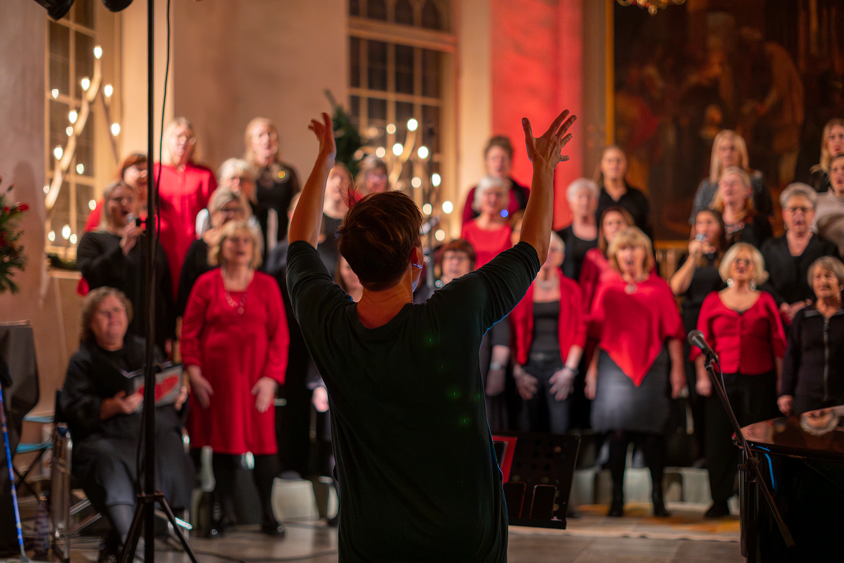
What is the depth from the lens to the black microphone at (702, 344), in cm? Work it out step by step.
Edge pixels: (694, 329), (716, 363)
Real size across the view ≈ 13.7 cm
Apparent size = sqrt((716 - 694)^2 + (363 - 329)^2) = 40 px
Focal length ≈ 1720 px
Distance from the camera = focal length * real size / apparent size = 1720 * 13.7 / 40 = 589.1 cm
